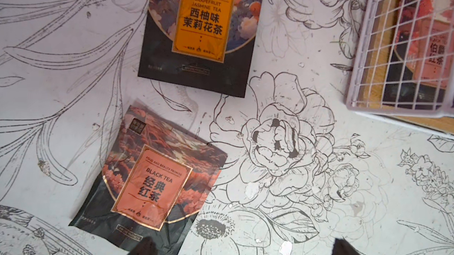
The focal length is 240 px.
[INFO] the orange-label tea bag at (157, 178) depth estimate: 7 inches
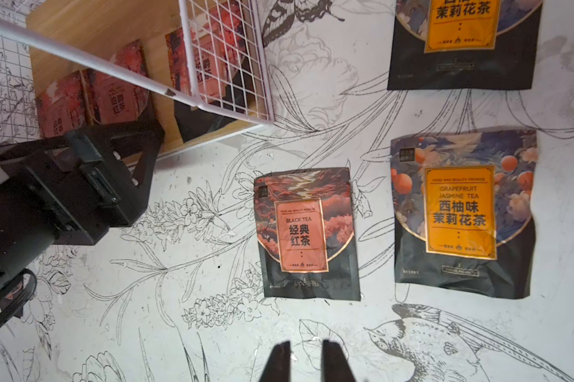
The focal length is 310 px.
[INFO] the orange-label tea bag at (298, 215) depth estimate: 9 inches
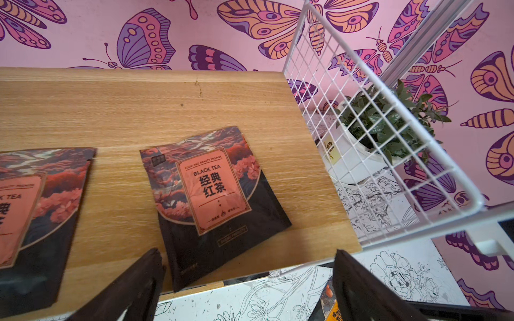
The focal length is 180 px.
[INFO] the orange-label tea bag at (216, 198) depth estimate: 5 inches
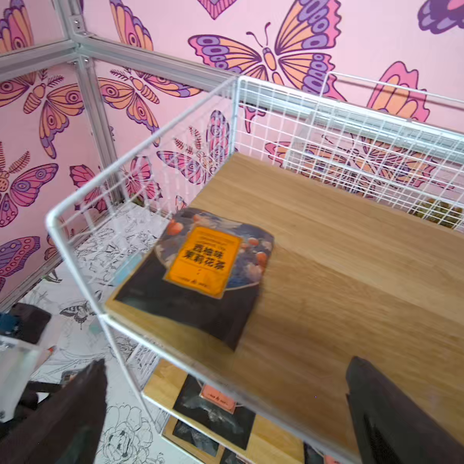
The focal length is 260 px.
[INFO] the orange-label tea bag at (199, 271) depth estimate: 6 inches
